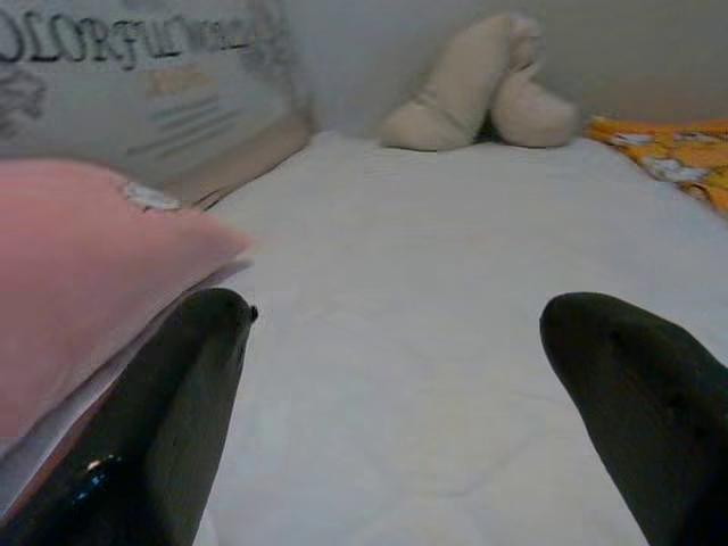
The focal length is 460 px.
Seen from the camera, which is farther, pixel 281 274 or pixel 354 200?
pixel 354 200

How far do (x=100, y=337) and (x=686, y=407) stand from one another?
0.401 metres

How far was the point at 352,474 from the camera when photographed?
0.978 feet

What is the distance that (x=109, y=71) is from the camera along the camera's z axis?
0.645 metres

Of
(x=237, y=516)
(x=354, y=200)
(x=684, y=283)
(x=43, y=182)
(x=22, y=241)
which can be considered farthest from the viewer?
(x=354, y=200)

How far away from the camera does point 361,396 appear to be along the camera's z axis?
36.1 centimetres

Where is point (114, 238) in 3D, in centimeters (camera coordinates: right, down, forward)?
(-21.2, -2.8, 39.5)

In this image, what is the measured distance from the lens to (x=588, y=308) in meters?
0.088

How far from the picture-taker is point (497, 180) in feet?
2.865

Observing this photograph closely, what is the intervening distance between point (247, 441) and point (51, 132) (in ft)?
1.539

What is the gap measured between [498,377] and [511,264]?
0.719 ft

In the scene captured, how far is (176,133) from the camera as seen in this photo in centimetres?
76.2

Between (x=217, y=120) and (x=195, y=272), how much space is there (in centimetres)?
49.5

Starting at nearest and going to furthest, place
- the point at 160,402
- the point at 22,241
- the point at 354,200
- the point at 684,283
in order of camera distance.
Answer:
the point at 160,402, the point at 22,241, the point at 684,283, the point at 354,200

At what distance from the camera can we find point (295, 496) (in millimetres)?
288

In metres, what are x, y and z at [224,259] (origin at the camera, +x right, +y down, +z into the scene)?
(-0.159, -0.013, 0.532)

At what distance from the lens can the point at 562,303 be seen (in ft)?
0.315

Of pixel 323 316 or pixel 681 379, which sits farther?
pixel 323 316

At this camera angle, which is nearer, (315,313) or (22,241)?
(22,241)

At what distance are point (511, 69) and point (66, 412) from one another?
1.097 m

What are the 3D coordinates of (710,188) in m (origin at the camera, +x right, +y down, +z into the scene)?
(0.566, -0.136, 0.757)

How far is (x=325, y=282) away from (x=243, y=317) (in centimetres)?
43.5

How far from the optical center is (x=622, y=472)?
0.079 metres
